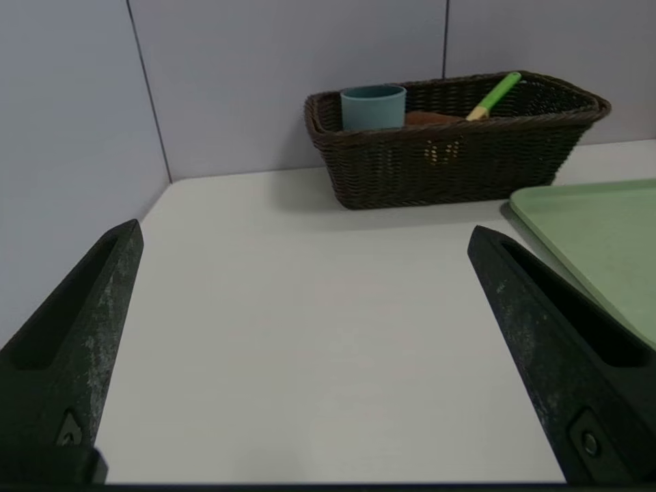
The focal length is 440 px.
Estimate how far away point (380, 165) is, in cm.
45.7
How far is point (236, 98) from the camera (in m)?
0.613
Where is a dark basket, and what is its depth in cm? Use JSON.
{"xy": [453, 160], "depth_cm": 45.2}
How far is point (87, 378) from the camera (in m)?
0.084
